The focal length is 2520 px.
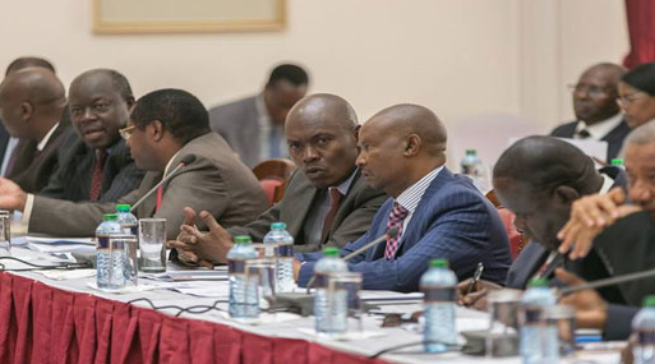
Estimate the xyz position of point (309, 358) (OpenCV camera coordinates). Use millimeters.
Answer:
(-37, 362, 5175)

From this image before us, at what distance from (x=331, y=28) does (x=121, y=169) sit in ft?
18.9

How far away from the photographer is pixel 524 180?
5953mm

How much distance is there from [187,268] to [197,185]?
1050 millimetres

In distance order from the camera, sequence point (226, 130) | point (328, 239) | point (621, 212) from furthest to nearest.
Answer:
point (226, 130)
point (328, 239)
point (621, 212)

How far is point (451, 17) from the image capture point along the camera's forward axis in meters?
16.5

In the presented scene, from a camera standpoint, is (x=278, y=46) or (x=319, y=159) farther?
(x=278, y=46)

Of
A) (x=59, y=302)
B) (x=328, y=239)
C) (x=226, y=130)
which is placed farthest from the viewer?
(x=226, y=130)

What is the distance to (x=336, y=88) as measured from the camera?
16.3 metres

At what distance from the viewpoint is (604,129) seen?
1387 cm

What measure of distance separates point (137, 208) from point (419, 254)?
3.08 meters

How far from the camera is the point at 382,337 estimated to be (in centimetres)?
526

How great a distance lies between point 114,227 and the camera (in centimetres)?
709

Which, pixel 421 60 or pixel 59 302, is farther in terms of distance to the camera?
pixel 421 60

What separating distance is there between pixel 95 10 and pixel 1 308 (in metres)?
8.26

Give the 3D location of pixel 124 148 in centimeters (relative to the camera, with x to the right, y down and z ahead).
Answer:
(-85, -14, 1055)

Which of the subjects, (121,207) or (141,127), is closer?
(121,207)

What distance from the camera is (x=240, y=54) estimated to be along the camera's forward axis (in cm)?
1591

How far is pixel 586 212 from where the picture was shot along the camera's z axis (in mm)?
5365

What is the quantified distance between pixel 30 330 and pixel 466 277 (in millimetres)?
1292

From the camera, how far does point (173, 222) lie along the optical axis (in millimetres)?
8844

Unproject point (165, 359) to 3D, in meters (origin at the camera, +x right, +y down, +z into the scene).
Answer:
(-0.39, 0.42, 6.02)

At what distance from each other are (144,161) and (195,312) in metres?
3.44
